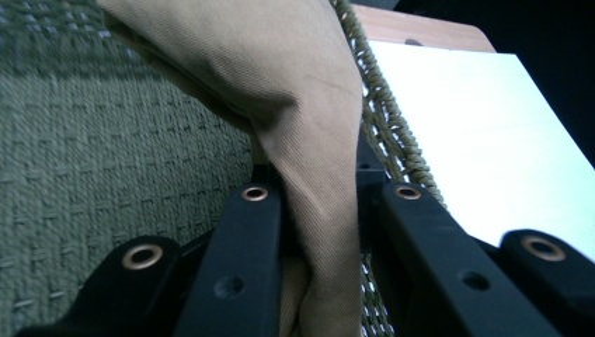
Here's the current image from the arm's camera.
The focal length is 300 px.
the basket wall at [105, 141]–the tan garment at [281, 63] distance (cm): 17.2
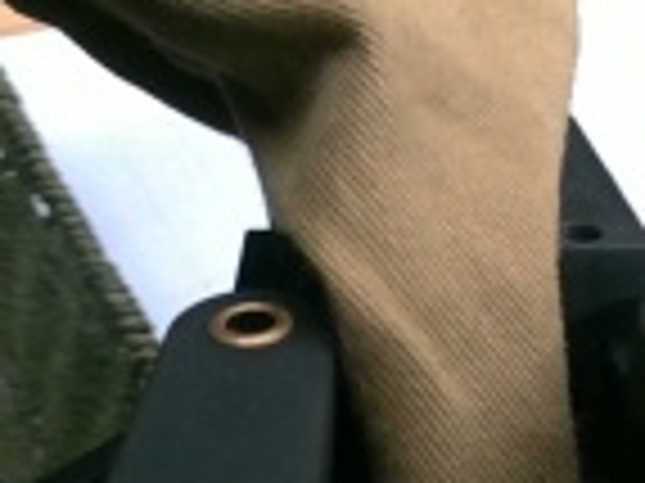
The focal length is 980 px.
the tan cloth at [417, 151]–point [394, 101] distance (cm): 0.5
